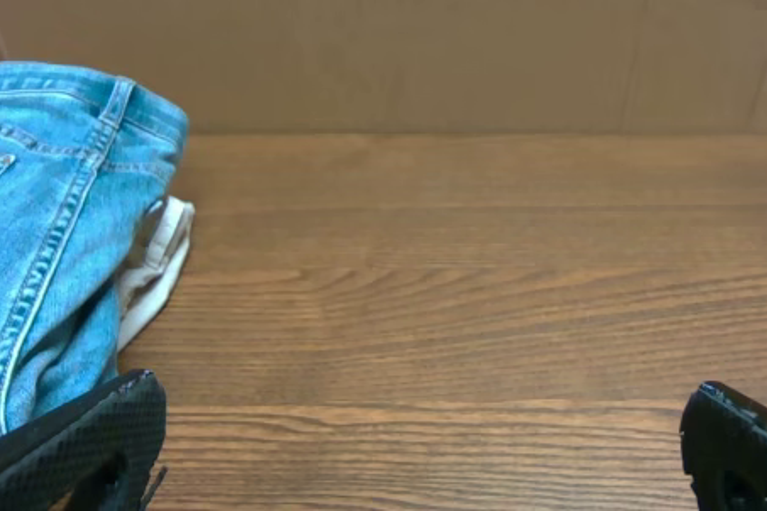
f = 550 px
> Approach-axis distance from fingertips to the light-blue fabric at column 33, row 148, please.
It's 243mm.
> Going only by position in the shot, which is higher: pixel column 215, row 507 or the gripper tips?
In the shot, the gripper tips appear higher than pixel column 215, row 507.
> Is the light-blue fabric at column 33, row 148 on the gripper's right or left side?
Left, I think.
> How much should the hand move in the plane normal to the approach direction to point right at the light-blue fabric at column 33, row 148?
It's 241mm to the left and 42mm down.
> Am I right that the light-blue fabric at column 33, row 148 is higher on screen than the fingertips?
Yes.
